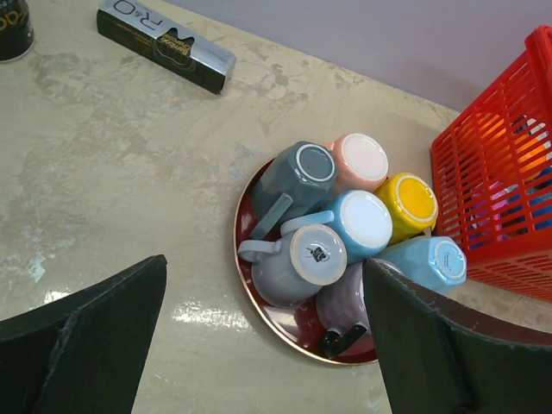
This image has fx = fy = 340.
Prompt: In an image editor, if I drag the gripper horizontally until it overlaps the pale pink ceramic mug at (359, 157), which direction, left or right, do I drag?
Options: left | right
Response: right

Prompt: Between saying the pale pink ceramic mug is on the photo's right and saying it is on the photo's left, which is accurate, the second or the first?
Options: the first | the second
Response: the first

